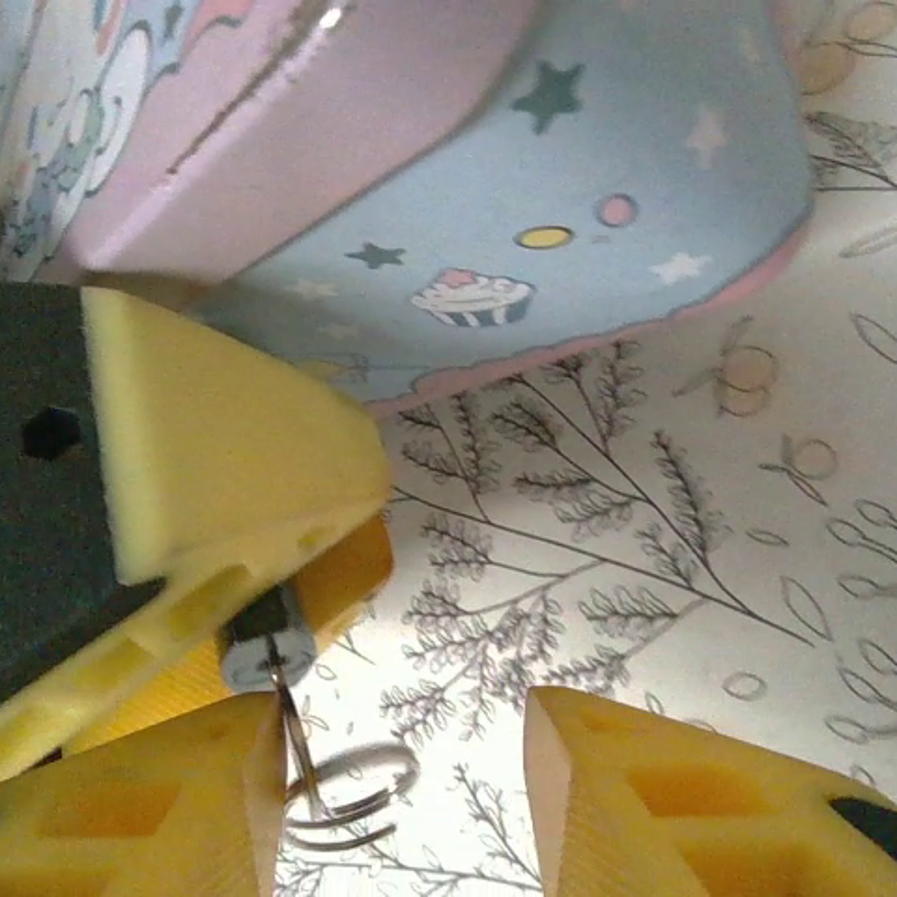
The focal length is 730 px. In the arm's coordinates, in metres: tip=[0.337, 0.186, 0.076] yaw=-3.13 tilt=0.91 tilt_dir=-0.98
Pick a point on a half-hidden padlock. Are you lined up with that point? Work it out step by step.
Half-hidden padlock: at (264, 651)
Spot straight below the gripper: (586, 701)
Gap right in the image ~ -0.015 m
Gap up in the image ~ 0.009 m
Image right, in the arm's axes = (cos(yaw), sin(yaw)) = (cos(-3.13), sin(-3.13)) = (-1.000, -0.012)
Image up, in the arm's axes = (-sin(yaw), cos(yaw)) = (0.012, -1.000)
Move = gap right * image right + gap up * image up = -0.015 * (-1.000, -0.012) + 0.009 * (0.012, -1.000) = (0.015, -0.009) m
Target = tip + move = (0.337, 0.186) + (0.015, -0.009) = (0.352, 0.177) m
Length of the move = sqrt(0.015**2 + (-0.009)**2) = 0.017 m
Lined up (within 0.02 m)? 0.017 < 0.02, so yes
